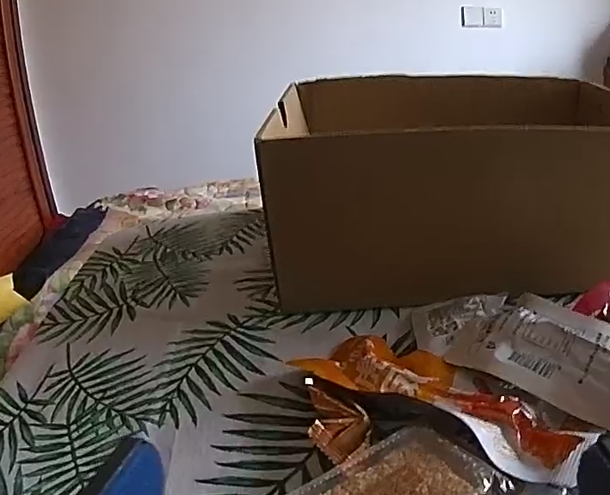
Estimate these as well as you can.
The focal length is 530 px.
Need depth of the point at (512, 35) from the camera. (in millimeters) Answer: 1959
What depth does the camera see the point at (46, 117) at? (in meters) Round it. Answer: 2.09
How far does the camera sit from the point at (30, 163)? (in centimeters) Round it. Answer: 117
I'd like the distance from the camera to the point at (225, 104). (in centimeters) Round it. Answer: 210
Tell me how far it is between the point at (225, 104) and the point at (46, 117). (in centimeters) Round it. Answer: 82
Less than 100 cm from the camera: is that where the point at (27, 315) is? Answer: yes
